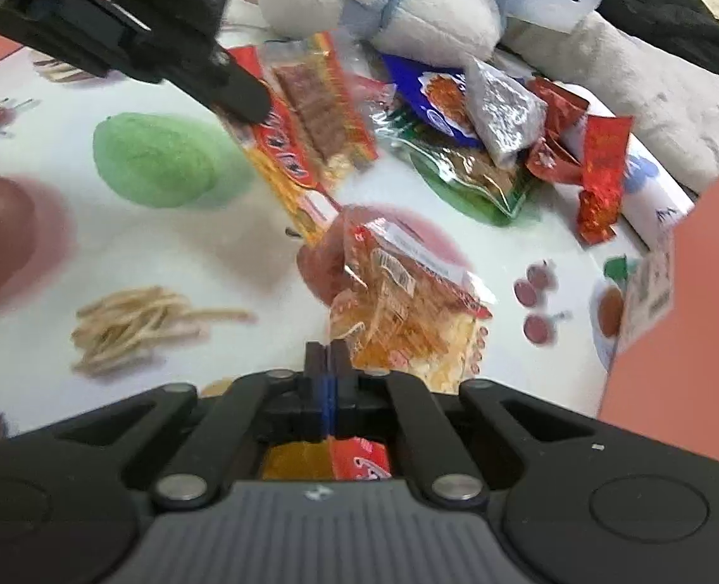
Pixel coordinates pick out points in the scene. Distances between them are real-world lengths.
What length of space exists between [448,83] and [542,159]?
10.6 centimetres

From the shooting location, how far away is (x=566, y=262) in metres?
0.316

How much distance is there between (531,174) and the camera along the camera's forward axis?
1.161 ft

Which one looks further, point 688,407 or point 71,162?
point 71,162

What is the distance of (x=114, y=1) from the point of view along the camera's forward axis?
4.18 inches

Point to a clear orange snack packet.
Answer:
(409, 302)

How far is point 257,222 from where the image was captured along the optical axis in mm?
252

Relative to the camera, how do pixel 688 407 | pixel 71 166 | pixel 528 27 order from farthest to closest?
pixel 528 27
pixel 71 166
pixel 688 407

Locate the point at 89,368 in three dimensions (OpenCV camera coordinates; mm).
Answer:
(-114, 36, 176)

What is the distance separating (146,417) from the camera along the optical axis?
3.05 inches

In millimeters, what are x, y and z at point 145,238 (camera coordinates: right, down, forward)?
(-109, -26, 221)

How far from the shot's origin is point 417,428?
0.077 meters

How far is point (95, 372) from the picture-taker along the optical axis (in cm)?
17.6

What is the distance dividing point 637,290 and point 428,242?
16.5 centimetres

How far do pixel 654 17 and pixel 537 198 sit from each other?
0.497 meters

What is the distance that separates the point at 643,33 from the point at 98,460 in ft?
2.555

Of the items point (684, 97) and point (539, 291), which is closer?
point (539, 291)

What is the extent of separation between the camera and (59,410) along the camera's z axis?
16.1cm
